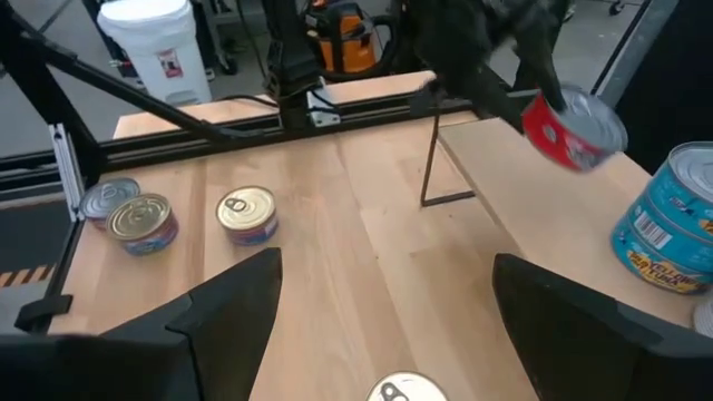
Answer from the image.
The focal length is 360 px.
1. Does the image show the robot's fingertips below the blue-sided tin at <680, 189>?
yes
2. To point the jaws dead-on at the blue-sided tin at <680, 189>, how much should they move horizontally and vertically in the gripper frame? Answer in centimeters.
right 22.2 centimetres, then down 2.7 centimetres
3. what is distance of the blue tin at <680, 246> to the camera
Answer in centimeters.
27.1 centimetres
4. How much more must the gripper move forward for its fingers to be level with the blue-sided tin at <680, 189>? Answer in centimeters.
14.9 centimetres
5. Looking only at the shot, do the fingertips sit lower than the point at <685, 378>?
no
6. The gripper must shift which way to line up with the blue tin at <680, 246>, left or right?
right
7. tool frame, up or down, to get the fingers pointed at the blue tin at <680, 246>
down
